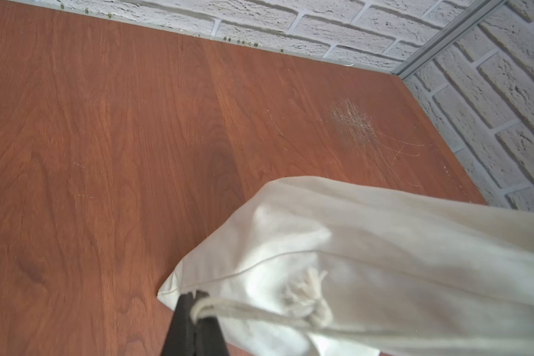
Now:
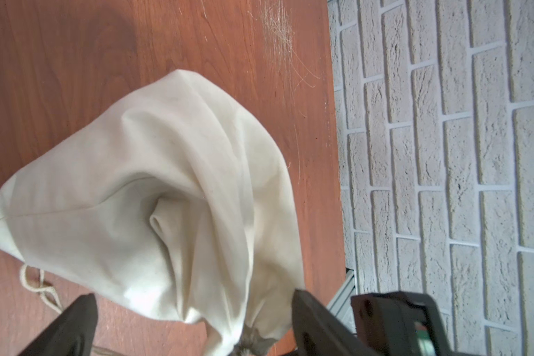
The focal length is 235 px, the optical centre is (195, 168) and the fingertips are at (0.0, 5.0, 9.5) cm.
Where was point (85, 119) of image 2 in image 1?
[212, 222]
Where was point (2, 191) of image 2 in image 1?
[175, 271]
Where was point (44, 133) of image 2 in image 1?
[191, 234]
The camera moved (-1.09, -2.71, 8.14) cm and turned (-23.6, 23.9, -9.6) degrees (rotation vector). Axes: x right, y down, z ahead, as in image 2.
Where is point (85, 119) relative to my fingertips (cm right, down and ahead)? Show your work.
Same point in image 1: (212, 222)
Lens distortion: small
With the camera's turn undone = (212, 222) rotated by (23.6, -23.9, 9.6) degrees = (108, 116)
Shift in x = 108 - 85 = 23 px
Pixels from centre = 108 - 195 = -87 px
Depth = (focal length * move right - pixels from centre * move ahead) / shift = (235 * (-1.09) - (-87) * 8.14) / 23 = (-256.15 - (-708.18)) / 23 = 452.03 / 23 = 19.7 cm
Right of the camera: about -9.2 cm
Down from the camera: about -3.8 cm
From the fingertips = (right, down, depth) - fingertips = (-9.2, -3.8, 19.7) - (0.0, 5.0, 9.5) = (-9.2, -8.8, 10.2) cm
Between the fingers? no
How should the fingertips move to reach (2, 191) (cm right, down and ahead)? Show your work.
Same point in image 1: (175, 271)
Lens distortion: small
With the camera's turn undone = (175, 271) rotated by (23.6, -23.9, 9.6) degrees = (62, 160)
Shift in x = 62 - 2 = 60 px
Pixels from centre = 62 - 195 = -133 px
Depth = (focal length * move right - pixels from centre * move ahead) / shift = (235 * (-1.09) - (-133) * 8.14) / 60 = (-256.15 - (-1082.62)) / 60 = 826.47 / 60 = 13.8 cm
Right of the camera = (x - centre x) * depth / focal length = (2 - 195) * 13.8 / 235 = -11.3 cm
Down from the camera = (y - centre y) * depth / focal length = (191 - 168) * 13.8 / 235 = 1.4 cm
From the fingertips = (right, down, depth) - fingertips = (-11.3, 1.4, 13.8) - (0.0, 5.0, 9.5) = (-11.3, -3.6, 4.3) cm
Between the fingers? no
